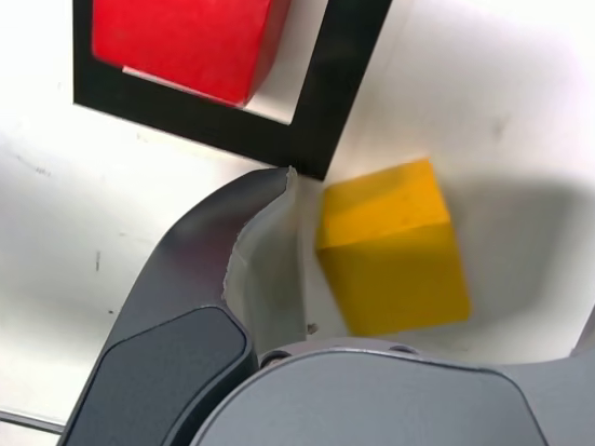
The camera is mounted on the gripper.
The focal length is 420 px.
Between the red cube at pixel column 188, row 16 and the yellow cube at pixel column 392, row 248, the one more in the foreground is the red cube.
